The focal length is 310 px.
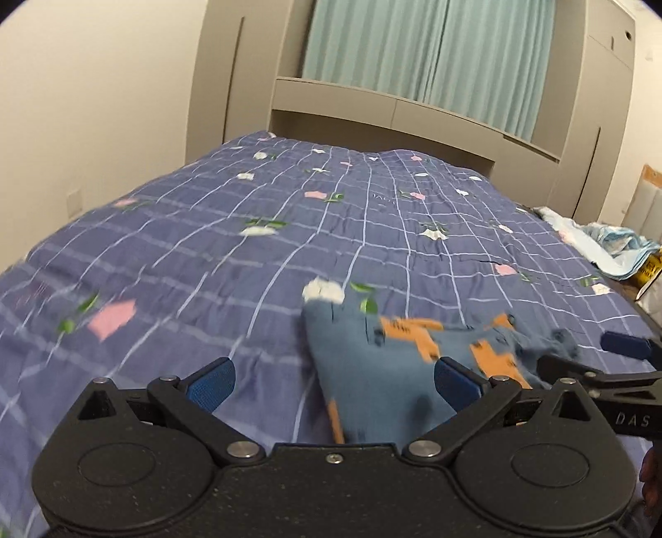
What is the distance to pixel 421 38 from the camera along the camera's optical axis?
1580 millimetres

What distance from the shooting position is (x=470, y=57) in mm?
1597

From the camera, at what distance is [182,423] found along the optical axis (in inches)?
2.63

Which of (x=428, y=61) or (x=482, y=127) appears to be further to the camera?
(x=428, y=61)

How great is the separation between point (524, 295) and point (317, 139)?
175.5cm

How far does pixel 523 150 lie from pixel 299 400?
6.575 ft

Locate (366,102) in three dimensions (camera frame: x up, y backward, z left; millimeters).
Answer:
(1024, -1510, -174)

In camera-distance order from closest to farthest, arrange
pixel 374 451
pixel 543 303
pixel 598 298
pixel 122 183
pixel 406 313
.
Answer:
pixel 374 451 → pixel 406 313 → pixel 543 303 → pixel 598 298 → pixel 122 183

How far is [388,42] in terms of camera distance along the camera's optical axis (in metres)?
1.633

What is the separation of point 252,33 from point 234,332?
6.133 feet

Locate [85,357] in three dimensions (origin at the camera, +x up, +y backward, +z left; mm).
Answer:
(-52, -165, 181)

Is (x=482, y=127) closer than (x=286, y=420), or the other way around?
(x=286, y=420)

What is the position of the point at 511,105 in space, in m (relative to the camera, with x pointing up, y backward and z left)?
(1.338, -1.734, -1.303)

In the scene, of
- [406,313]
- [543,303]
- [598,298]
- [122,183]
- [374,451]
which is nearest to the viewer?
[374,451]

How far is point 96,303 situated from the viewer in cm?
21.7

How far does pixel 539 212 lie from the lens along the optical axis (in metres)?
1.115

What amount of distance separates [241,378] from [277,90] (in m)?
1.779

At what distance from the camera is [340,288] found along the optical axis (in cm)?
30.8

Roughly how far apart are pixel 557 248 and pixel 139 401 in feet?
2.415

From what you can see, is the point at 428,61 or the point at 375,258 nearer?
the point at 375,258

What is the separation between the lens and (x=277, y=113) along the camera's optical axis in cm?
164.4

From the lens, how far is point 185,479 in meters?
0.047

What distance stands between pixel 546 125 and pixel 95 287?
254.8 centimetres
